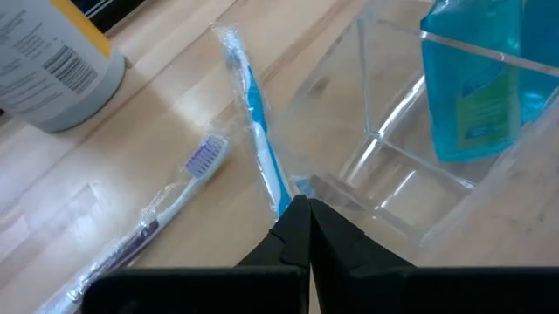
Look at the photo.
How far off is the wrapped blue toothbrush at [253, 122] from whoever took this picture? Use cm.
18.2 cm from the camera.

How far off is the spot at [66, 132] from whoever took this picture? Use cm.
25.3 cm from the camera.

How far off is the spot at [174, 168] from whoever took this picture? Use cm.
19.6 cm from the camera.

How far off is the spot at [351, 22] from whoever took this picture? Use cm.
21.9 cm from the camera.

